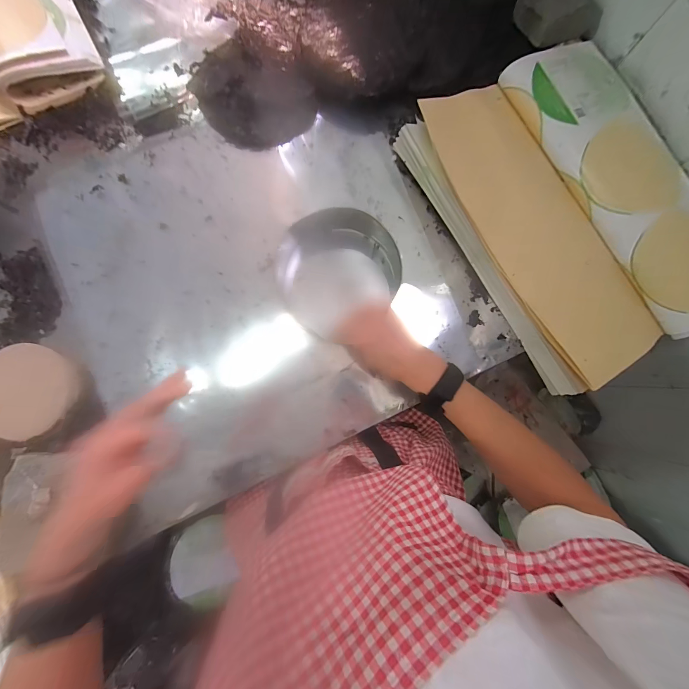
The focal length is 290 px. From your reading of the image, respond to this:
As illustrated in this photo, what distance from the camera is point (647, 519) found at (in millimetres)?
874

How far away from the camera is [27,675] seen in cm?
22.2

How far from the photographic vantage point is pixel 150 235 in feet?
1.561

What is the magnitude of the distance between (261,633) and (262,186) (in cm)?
55.3

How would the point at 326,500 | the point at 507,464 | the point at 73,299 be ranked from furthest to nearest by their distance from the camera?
the point at 73,299 > the point at 507,464 > the point at 326,500

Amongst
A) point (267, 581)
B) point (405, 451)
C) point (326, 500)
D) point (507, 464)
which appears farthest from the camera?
point (405, 451)

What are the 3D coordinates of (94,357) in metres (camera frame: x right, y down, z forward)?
(-0.384, 0.020, 0.451)

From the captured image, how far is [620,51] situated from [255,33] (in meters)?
0.598

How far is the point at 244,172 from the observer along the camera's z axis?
497 mm

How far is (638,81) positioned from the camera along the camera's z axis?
1.567 ft

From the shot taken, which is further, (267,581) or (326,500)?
(326,500)

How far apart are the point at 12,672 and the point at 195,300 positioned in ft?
1.325

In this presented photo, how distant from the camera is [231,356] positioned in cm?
46.2

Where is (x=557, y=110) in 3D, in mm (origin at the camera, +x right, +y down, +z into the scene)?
(330, -362, 455)

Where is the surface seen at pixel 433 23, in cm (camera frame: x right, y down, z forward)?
(14.5, -52.7, 48.2)

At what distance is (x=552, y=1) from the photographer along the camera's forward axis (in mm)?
478

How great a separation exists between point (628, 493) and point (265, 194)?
128.4 centimetres

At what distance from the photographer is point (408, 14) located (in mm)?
473

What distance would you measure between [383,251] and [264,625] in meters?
0.452

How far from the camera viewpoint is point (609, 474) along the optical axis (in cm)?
93.5

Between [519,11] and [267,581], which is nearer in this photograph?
[267,581]

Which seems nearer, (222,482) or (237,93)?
(222,482)

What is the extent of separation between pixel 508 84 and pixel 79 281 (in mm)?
761
